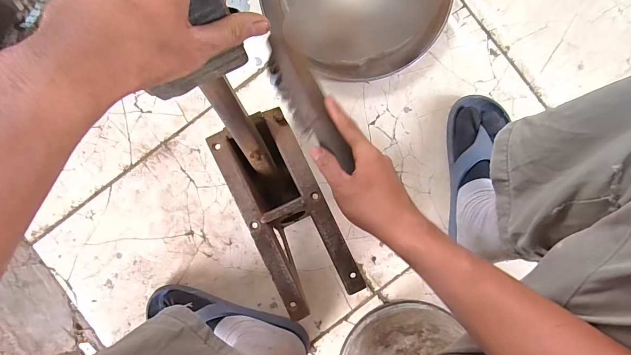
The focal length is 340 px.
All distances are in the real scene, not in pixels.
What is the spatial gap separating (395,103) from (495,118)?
14.8cm

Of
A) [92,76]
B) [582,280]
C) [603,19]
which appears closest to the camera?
[92,76]

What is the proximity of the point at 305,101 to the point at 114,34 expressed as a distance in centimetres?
20.3

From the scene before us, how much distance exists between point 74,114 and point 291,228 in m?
0.404

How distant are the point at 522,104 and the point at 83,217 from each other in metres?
0.736

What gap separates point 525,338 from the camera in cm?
24.3

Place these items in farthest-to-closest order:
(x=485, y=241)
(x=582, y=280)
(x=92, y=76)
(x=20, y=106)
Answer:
(x=485, y=241) → (x=582, y=280) → (x=92, y=76) → (x=20, y=106)

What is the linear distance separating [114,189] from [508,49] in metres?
0.680

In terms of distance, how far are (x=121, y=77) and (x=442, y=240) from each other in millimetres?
261

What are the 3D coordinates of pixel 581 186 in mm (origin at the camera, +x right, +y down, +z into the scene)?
(214, 7, 275)

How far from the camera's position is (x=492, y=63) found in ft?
1.799

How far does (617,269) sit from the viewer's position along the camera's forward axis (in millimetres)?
226

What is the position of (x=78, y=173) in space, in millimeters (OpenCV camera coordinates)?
(-383, -6, 538)

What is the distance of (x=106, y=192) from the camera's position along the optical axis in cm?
54.8

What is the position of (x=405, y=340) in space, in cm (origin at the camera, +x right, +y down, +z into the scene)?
(12.2, 22.0, 45.7)

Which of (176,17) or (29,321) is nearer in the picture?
(176,17)

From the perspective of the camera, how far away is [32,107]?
0.514 feet

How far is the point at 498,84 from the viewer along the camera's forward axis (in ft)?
1.800

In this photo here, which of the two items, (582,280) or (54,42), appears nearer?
(54,42)

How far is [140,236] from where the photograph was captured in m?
0.544

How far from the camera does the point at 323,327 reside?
0.548 m

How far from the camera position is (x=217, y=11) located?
0.225 meters

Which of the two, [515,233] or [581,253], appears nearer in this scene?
[581,253]
